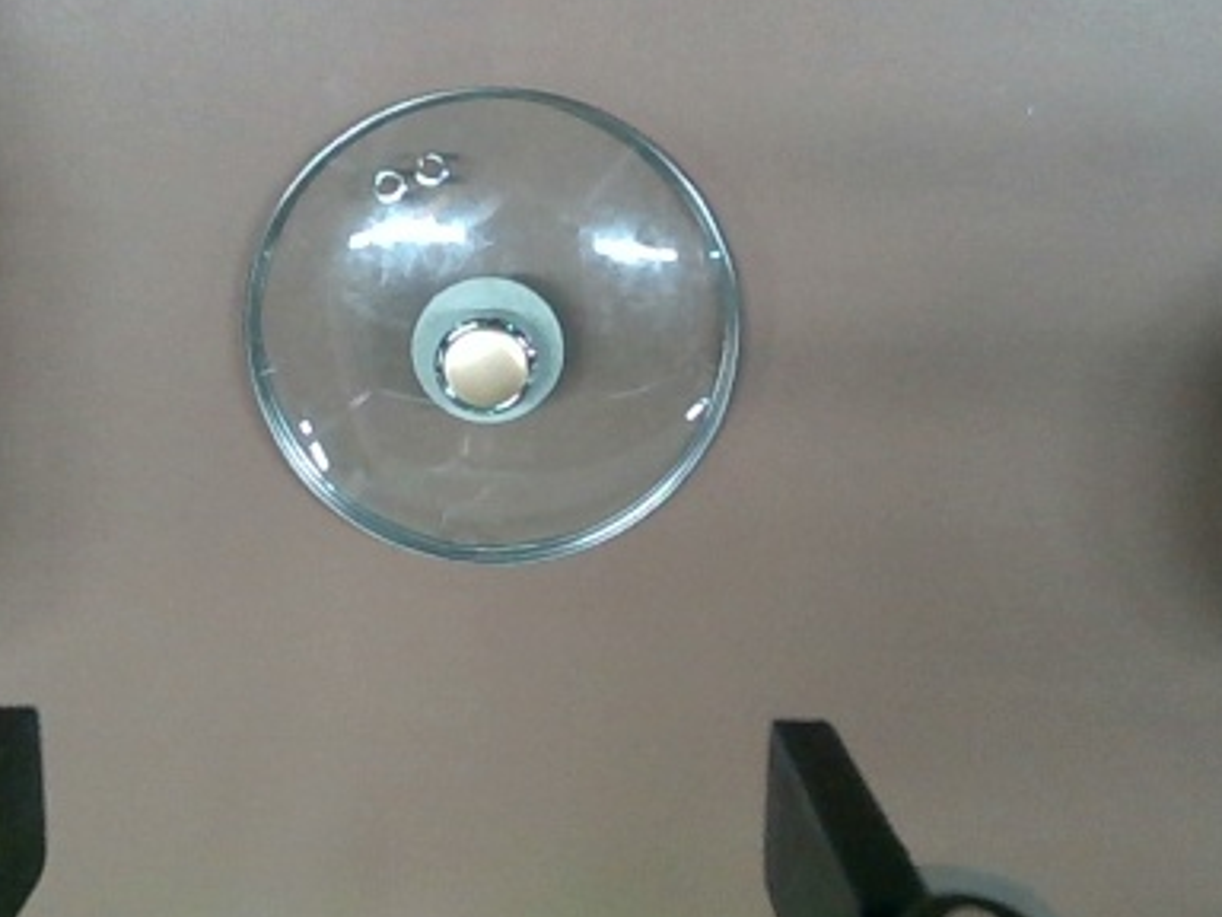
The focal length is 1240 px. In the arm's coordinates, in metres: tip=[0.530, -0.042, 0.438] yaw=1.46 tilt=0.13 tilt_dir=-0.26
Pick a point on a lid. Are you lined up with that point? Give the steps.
Lid: at (491, 291)
Going straight down, the gripper lands at: (479, 253)
Offset right in the image ~ 0.007 m
Offset up in the image ~ -0.013 m
Image right, in the arm's axes = (cos(yaw), sin(yaw)) = (cos(1.46), sin(1.46)) = (0.111, 0.994)
Image up, in the arm's axes = (-sin(yaw), cos(yaw)) = (-0.994, 0.111)
Move = offset right * image right + offset up * image up = 0.007 * (0.111, 0.994) + (-0.013) * (-0.994, 0.111) = (0.014, 0.006) m
Target = tip + move = (0.530, -0.042) + (0.014, 0.006) = (0.544, -0.036) m
Distance to move = sqrt(0.014**2 + 0.006**2) = 0.015 m
Lined up (within 0.02 m)? 0.015 < 0.02, so yes
